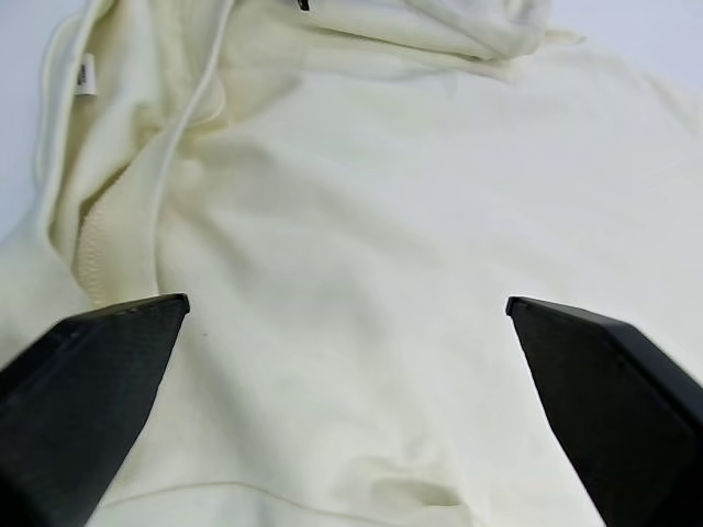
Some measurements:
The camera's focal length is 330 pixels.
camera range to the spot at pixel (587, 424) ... 2.6 inches
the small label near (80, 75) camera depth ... 4.7 inches
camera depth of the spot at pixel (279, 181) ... 5.6 inches
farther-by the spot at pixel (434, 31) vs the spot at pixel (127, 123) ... 2.7 inches
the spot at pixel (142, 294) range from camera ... 4.5 inches
